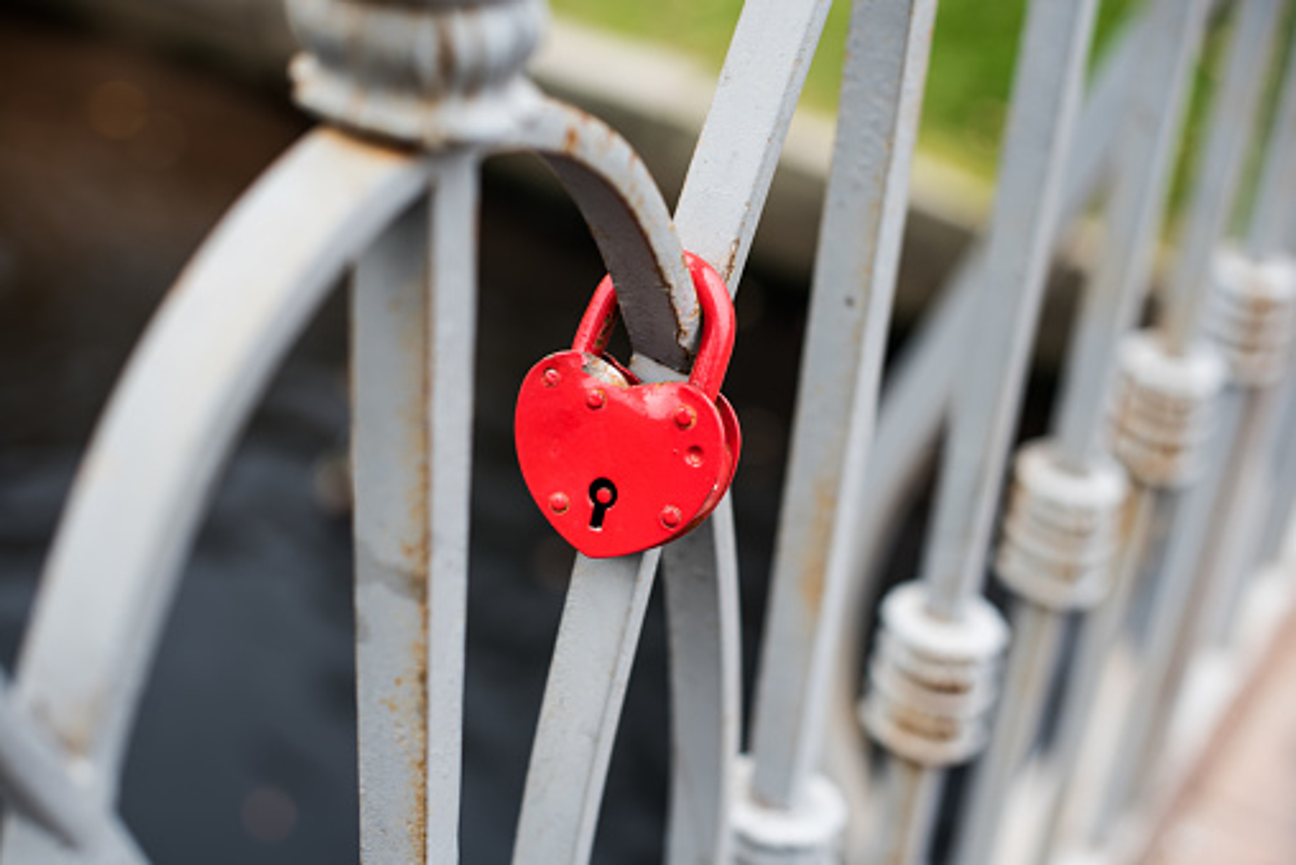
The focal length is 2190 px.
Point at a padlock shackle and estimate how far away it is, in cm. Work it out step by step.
Position in the image: (710, 325)
Edge pixels: (582, 317), (736, 330)
Size in the image = √((736 − 582)² + (330 − 317)²) = 155 px
Real size ≈ 3.9 cm
Depth = focal length × real size / size in the image = 2190 × 3.9 / 155 = 55.1 cm
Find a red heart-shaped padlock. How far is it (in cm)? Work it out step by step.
Position in the image: (628, 435)
Edge pixels: (572, 544), (715, 274)
Size in the image = √((715 − 572)² + (544 − 274)²) = 306 px
Real size ≈ 7.7 cm
Depth = focal length × real size / size in the image = 2190 × 7.7 / 306 = 55.1 cm
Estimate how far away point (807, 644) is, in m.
0.675
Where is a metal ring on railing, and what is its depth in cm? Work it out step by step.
Position in the image: (932, 677)
Edge pixels: (922, 764), (924, 585)
Size in the image = √((924 − 922)² + (764 − 585)²) = 179 px
Real size ≈ 6.5 cm
Depth = focal length × real size / size in the image = 2190 × 6.5 / 179 = 79.5 cm
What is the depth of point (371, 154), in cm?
46.4
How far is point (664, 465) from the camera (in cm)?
55.2
